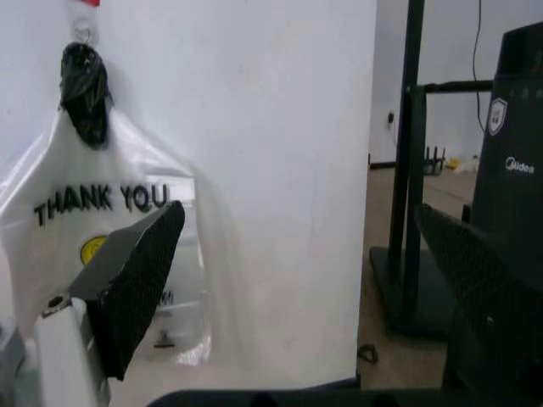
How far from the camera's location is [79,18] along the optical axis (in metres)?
0.425

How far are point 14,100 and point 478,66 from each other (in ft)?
10.530

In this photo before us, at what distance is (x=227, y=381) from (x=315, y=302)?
23.6 cm

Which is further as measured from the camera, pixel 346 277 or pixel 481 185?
pixel 346 277

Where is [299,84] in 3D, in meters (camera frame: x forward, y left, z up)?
(0.507, -0.057, 0.168)

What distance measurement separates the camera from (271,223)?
1.811ft

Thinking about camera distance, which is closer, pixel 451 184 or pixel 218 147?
pixel 218 147

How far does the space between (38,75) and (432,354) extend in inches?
40.06

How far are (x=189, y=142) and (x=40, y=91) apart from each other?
236 mm

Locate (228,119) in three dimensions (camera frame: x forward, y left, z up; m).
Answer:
(0.497, 0.073, 0.117)

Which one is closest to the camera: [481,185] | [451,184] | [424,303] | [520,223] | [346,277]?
[520,223]

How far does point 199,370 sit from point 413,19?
930 millimetres

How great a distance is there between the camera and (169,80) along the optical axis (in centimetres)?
46.6

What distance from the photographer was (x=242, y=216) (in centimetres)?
53.8

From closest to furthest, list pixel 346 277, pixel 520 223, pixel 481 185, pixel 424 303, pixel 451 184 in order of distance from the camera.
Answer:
pixel 520 223
pixel 481 185
pixel 346 277
pixel 424 303
pixel 451 184

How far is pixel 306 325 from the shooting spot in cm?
61.8

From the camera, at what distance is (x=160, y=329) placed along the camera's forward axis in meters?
0.502

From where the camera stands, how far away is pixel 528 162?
398mm

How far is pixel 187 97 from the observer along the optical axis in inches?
18.76

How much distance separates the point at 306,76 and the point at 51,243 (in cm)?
49.6

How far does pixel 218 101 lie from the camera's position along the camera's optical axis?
48.7cm

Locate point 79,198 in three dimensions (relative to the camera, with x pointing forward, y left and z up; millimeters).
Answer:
(473, 328, 9)

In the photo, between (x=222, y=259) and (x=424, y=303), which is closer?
(x=222, y=259)
